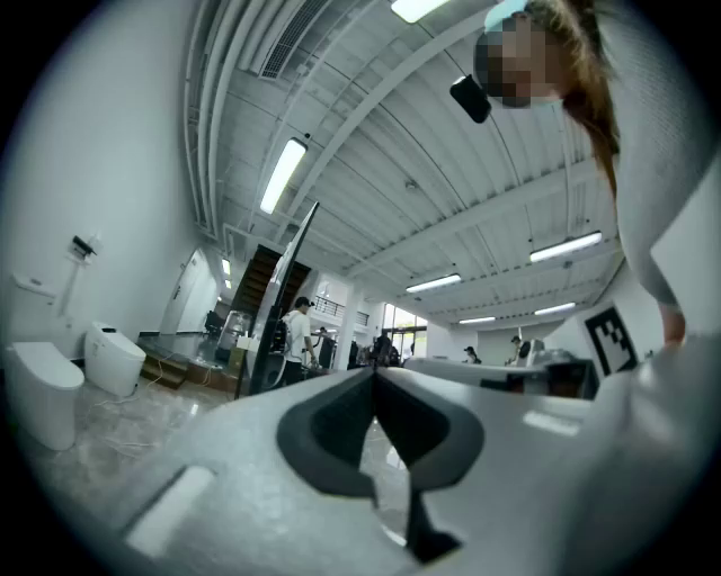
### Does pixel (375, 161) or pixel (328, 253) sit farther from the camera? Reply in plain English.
Measured from the camera, the farther of pixel (375, 161) and pixel (328, 253) is pixel (328, 253).

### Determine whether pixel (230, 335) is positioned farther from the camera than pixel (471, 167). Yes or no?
Yes.

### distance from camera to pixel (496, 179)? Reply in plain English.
Relative to the camera, pixel (496, 179) sits at a depth of 1.33 meters.

